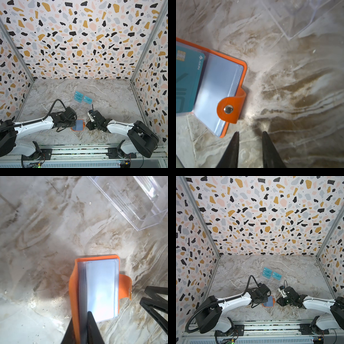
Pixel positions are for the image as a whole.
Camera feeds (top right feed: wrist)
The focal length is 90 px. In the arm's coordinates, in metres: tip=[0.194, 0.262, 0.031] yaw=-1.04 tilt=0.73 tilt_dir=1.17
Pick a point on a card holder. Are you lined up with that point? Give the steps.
Card holder: at (219, 81)
Going straight down, the gripper lands at: (256, 131)
Offset right in the image ≈ -0.051 m
Offset up in the image ≈ 0.057 m
Image right, in the arm's axes = (cos(yaw), sin(yaw)) = (cos(-1.04), sin(-1.04)) = (0.506, -0.862)
Image up, in the arm's axes = (-sin(yaw), cos(yaw)) = (0.862, 0.506)
Move = offset right * image right + offset up * image up = -0.051 * (0.506, -0.862) + 0.057 * (0.862, 0.506) = (0.023, 0.073) m
Target = tip + move = (0.194, 0.262) + (0.023, 0.073) = (0.217, 0.335) m
Length of the move = sqrt(0.023^2 + 0.073^2) = 0.077 m
Lined up (within 0.02 m)? 0.077 >= 0.02, so no
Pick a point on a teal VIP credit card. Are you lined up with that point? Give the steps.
Teal VIP credit card: at (176, 81)
Going straight down, the gripper lands at: (256, 131)
Offset right in the image ≈ -0.095 m
Offset up in the image ≈ 0.056 m
Image right, in the arm's axes = (cos(yaw), sin(yaw)) = (cos(-1.04), sin(-1.04)) = (0.506, -0.862)
Image up, in the arm's axes = (-sin(yaw), cos(yaw)) = (0.862, 0.506)
Move = offset right * image right + offset up * image up = -0.095 * (0.506, -0.862) + 0.056 * (0.862, 0.506) = (0.000, 0.110) m
Target = tip + move = (0.194, 0.262) + (0.000, 0.110) = (0.194, 0.372) m
Length of the move = sqrt(0.000^2 + 0.110^2) = 0.110 m
Lined up (within 0.02 m)? 0.110 >= 0.02, so no
